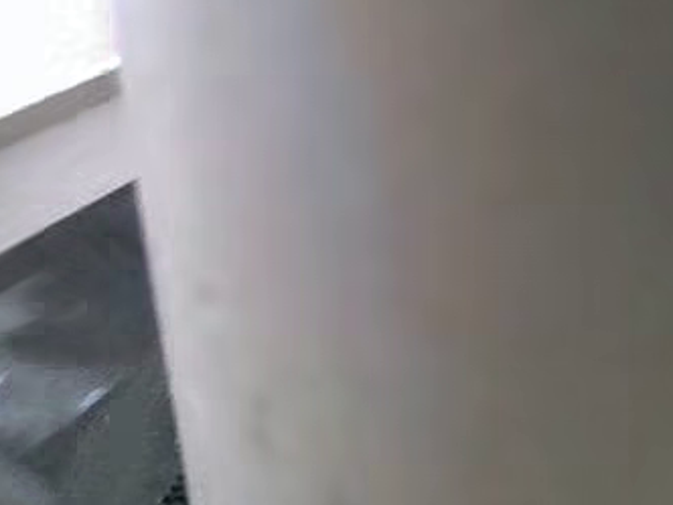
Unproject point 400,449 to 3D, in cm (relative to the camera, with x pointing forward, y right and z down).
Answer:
(5.8, 0.4, 1.3)

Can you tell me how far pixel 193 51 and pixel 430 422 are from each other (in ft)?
0.095

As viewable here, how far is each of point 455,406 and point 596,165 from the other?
0.062ft

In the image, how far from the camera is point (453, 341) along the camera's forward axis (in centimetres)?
5.3

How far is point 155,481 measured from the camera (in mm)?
72

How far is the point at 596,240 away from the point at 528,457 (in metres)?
0.017

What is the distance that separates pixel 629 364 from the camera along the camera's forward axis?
5.2 centimetres

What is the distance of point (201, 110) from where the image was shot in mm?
53

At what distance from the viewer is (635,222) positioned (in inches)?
1.86

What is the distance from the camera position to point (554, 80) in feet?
0.144

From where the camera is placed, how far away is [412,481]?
59 mm

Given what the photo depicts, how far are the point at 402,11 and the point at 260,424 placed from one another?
0.107 feet

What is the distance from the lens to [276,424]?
0.061 metres

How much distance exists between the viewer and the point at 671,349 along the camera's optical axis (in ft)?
0.167

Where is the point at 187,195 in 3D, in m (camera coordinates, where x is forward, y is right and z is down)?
(0.058, -0.010, -0.004)

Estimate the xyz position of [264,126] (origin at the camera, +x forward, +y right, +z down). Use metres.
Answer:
(0.051, -0.004, -0.008)

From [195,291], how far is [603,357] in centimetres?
2.9
